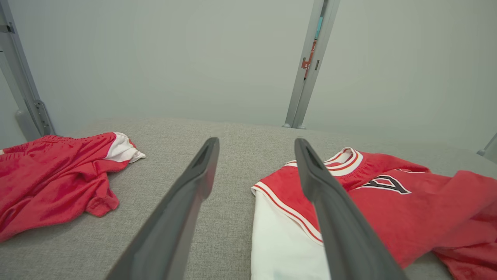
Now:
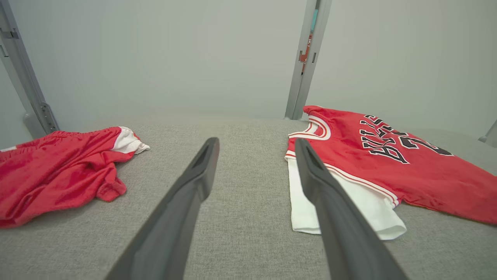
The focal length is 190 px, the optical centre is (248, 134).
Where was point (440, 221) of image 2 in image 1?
hidden
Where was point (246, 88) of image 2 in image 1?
[247, 92]
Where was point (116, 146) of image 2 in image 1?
[110, 154]
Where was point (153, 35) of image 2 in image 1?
[154, 35]
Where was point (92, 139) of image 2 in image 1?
[85, 146]
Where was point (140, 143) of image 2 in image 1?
[136, 151]
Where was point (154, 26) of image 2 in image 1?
[155, 26]
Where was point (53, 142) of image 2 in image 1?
[42, 148]
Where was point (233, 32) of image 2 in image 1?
[236, 36]
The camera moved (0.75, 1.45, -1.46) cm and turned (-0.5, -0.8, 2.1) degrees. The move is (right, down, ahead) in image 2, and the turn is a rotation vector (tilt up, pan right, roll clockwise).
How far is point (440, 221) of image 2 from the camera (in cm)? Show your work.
Match in image 1: hidden, so can't triangulate
Estimated depth ≈ 23.4 cm
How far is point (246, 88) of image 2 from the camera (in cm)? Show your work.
Match in image 1: (247, 92)
Lens distortion: small
With the camera's turn undone = (247, 92) rotated by (0.5, 0.8, -2.1) degrees = (248, 90)
Shift in x = 248 - 246 = 2 px, too small to triangulate
Estimated depth ≈ 72.1 cm
